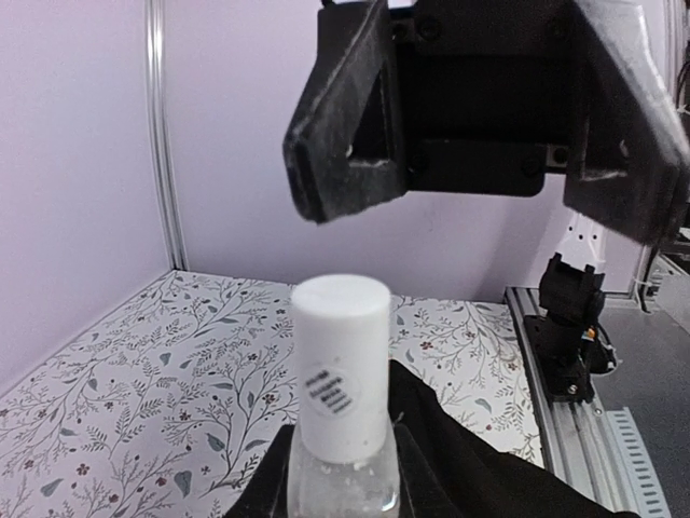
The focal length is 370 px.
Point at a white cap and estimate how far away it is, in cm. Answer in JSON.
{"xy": [341, 312], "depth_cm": 4.9}
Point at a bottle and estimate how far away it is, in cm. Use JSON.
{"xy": [343, 475], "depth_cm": 5.8}
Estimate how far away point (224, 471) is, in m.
0.32
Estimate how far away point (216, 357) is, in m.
0.49
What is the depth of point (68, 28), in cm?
43.4
